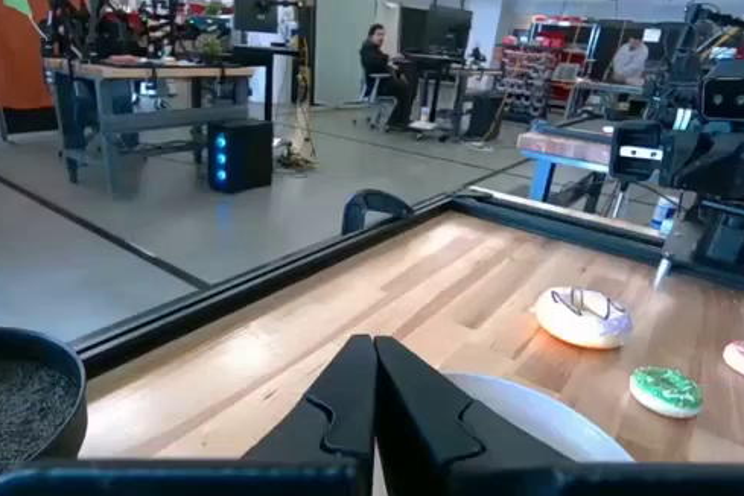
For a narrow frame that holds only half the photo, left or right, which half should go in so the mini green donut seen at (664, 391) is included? right
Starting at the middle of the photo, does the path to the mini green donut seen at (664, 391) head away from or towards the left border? away from
